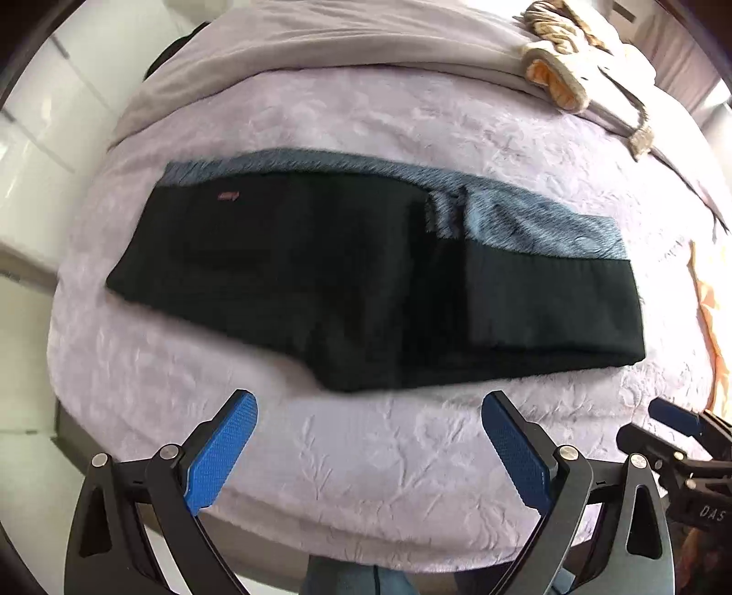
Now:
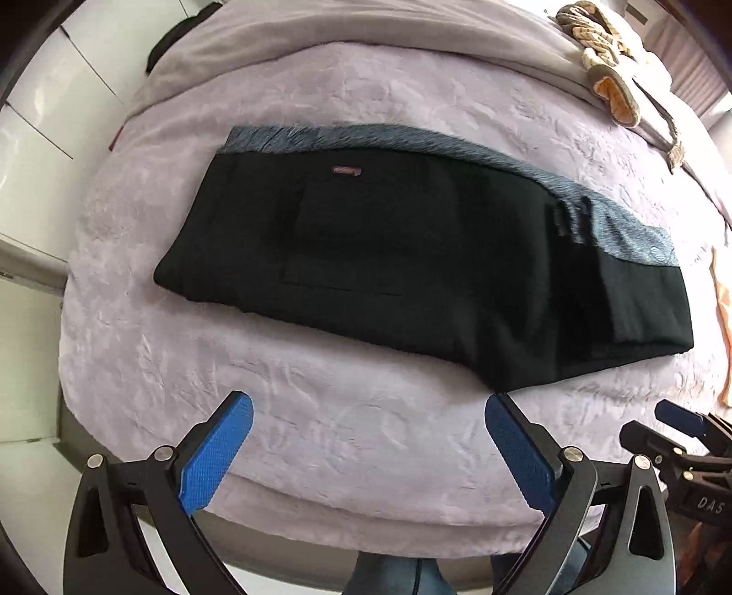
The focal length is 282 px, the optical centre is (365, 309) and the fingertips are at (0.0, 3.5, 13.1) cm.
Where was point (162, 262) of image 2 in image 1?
[113, 272]
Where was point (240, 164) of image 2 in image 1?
[167, 196]
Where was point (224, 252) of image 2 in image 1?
[147, 266]
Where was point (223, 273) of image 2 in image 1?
[144, 282]
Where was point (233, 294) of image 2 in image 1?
[152, 297]
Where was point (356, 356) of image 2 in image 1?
[219, 348]
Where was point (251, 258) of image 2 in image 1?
[162, 270]
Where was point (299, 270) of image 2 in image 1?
[191, 278]
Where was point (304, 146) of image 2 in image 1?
[204, 178]
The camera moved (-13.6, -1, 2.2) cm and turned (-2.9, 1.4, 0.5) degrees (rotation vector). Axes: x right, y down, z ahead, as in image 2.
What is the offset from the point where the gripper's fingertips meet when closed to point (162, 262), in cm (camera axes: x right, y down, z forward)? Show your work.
Match in image 1: (113, 272)
Lens distortion: too large to triangulate
Estimated depth ≈ 20.8 cm
Right of the camera ≈ -18.8 cm
Down from the camera ≈ -4.3 cm
Offset = (right, down, depth) − fingertips = (-18.8, -4.3, 20.8) − (0.0, 3.5, 13.1) = (-18.8, -7.8, 7.7) cm
Is that point where the fingertips would close? no
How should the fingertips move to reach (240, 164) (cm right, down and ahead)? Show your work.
Match in image 1: (167, 196)
Lens distortion: too large to triangulate
Estimated depth ≈ 23.6 cm
Right of the camera ≈ -12.6 cm
Down from the camera ≈ -14.5 cm
Offset = (right, down, depth) − fingertips = (-12.6, -14.5, 23.6) − (0.0, 3.5, 13.1) = (-12.6, -18.0, 10.5) cm
Is that point where the fingertips would close? no
